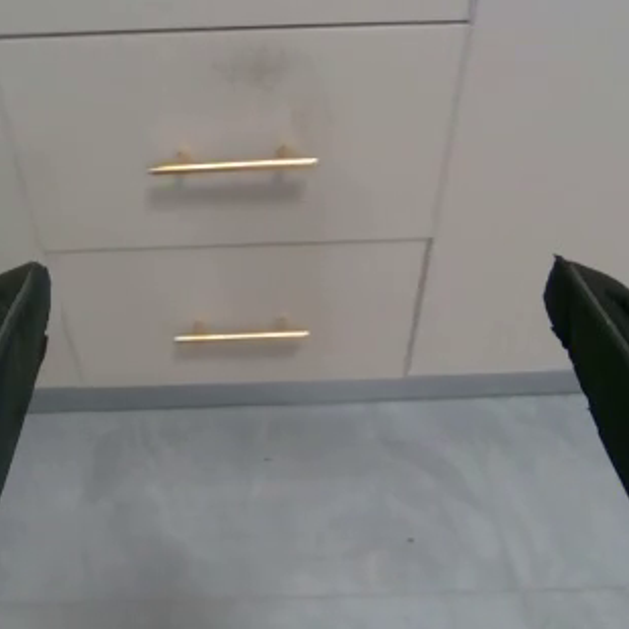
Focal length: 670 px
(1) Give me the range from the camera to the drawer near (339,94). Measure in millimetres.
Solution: 583 millimetres
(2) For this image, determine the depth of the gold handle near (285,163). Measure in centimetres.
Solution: 60.8 centimetres
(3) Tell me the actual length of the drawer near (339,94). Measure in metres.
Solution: 0.395 metres
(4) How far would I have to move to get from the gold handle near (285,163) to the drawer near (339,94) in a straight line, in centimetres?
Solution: 7.7 centimetres
